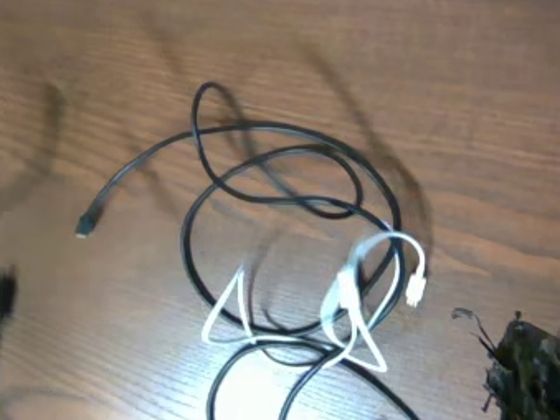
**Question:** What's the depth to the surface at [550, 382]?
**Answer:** Roughly 0.085 metres.

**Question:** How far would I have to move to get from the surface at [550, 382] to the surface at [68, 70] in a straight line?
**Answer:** About 0.475 metres.

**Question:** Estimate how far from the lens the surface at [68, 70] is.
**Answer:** Roughly 0.468 metres from the viewpoint.

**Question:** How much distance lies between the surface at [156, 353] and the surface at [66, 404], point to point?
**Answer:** About 0.101 metres.

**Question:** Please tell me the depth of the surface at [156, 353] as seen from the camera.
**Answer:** Roughly 0.440 metres.

